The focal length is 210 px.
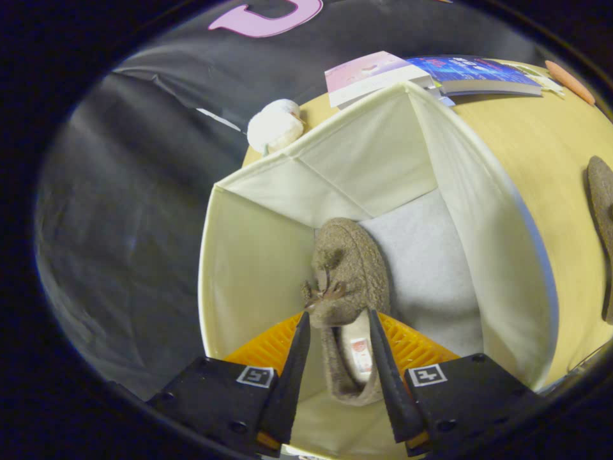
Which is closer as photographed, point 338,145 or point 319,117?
point 338,145

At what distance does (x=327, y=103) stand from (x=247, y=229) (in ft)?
1.487

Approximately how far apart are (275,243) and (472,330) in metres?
0.242

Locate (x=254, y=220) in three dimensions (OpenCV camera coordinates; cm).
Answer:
(-5.5, -1.1, 21.6)

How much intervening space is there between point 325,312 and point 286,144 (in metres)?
0.417

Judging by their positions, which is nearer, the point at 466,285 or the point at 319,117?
the point at 466,285

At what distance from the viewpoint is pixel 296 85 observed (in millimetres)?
559

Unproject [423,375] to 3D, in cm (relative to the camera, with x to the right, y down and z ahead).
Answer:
(4.0, 6.3, 5.0)

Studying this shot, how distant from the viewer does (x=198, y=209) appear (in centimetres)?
61.1

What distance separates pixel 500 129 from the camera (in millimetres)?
171

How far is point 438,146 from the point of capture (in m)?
0.112

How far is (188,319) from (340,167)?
2.039 feet

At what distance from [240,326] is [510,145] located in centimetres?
41.2

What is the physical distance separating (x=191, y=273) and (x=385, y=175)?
0.602 metres

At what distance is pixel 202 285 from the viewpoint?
0.500ft

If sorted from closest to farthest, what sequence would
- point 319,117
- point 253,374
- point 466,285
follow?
point 253,374
point 466,285
point 319,117

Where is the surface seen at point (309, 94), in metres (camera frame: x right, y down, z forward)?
(-0.020, -0.546, 0.593)

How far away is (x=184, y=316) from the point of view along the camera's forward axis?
0.489 metres

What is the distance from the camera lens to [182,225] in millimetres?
557

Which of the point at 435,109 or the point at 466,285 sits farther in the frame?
the point at 466,285

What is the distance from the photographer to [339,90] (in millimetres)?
271

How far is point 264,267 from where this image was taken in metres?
0.209

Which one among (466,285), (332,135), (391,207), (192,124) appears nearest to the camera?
(332,135)
